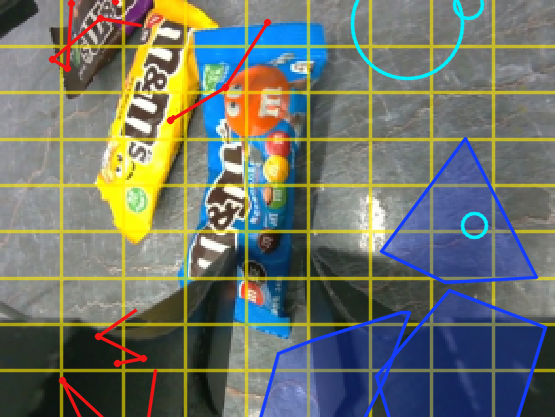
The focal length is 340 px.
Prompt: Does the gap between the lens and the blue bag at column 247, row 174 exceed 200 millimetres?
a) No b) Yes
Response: a

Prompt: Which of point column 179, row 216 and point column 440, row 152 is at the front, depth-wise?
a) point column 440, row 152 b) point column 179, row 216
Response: a

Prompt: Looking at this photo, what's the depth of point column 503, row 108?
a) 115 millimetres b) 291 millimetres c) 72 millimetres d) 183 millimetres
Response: a

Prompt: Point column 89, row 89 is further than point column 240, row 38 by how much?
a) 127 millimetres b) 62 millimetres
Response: a

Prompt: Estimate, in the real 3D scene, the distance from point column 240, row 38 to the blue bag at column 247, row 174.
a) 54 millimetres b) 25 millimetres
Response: a

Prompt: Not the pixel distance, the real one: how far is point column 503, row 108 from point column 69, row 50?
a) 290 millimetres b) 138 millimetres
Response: a

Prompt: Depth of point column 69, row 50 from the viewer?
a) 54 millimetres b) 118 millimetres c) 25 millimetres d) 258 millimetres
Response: d

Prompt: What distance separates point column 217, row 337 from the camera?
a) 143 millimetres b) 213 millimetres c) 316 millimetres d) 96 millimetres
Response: d

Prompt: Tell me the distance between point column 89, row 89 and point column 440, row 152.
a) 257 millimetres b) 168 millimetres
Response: a

